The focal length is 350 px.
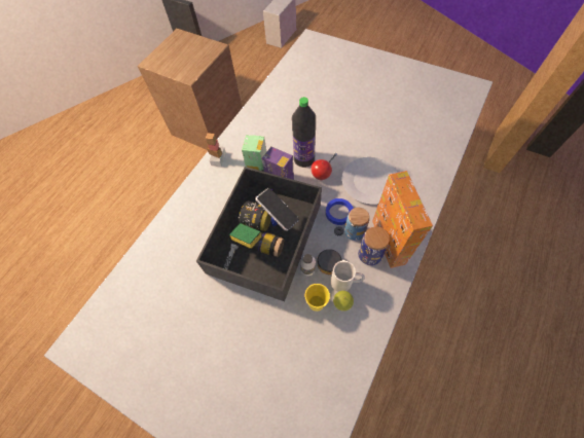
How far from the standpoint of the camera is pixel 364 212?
3.831ft

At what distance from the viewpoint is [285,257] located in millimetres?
1230

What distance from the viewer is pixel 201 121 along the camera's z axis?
2.269 metres

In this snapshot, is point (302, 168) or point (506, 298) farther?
point (506, 298)

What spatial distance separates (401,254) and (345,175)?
42.2 centimetres

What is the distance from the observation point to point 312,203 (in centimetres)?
132.8

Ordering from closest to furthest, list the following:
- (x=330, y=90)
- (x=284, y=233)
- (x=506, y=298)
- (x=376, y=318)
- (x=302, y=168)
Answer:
(x=376, y=318) < (x=284, y=233) < (x=302, y=168) < (x=330, y=90) < (x=506, y=298)

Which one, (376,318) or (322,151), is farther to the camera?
(322,151)

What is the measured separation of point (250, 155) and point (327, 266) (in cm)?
48.0

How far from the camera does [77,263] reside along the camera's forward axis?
2.149m

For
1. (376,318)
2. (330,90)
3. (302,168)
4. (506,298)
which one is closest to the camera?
(376,318)

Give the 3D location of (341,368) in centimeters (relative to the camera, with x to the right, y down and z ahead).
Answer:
(15.2, 45.7, 105.0)

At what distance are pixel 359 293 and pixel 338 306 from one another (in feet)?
0.342

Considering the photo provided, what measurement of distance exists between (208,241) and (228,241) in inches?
5.33

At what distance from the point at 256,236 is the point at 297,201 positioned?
27.3 cm

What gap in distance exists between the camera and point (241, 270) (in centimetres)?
121.1

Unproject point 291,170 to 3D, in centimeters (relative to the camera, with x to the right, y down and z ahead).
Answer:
(-0.2, -18.3, 129.9)

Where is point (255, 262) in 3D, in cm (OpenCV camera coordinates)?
(-13.0, 15.6, 122.4)

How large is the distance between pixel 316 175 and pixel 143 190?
1.550 meters

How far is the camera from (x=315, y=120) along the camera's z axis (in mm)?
1228

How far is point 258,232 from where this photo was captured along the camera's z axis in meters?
1.153

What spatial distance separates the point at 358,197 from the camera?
1326 mm
